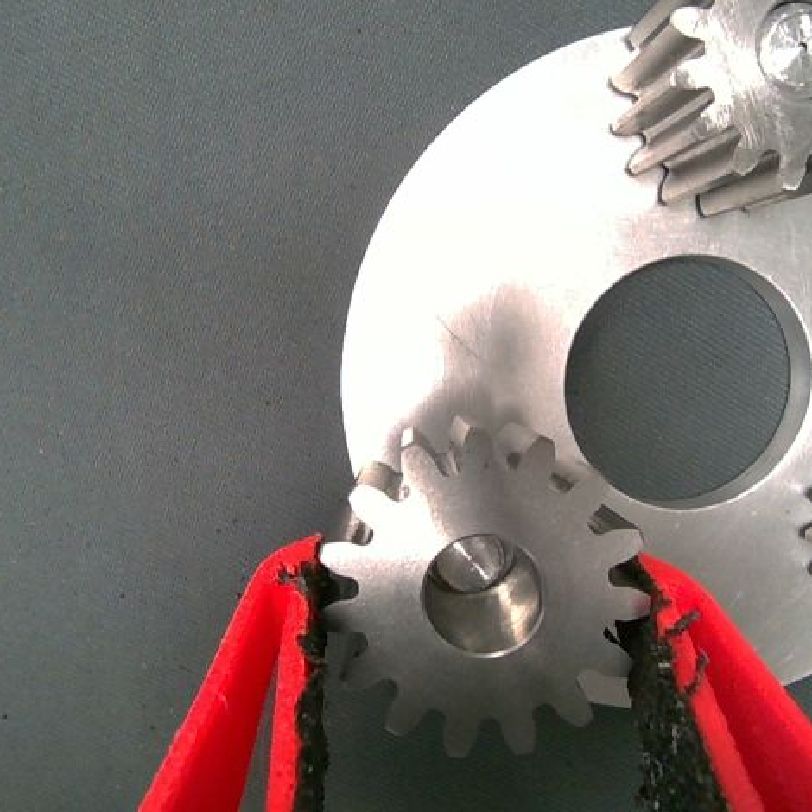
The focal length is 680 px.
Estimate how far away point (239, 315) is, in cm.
13.6
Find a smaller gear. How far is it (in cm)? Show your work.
Location: (486, 596)
Edges: (474, 426), (493, 717)
Span in pixels = sqrt((493 - 474)^2 + (717 - 426)^2) = 292 px
Real span ≈ 3.7 cm
Depth = focal length * real span / span in pixels = 680 * 3.7 / 292 = 8.6 cm
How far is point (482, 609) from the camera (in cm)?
9.2
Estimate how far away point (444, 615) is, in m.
0.088
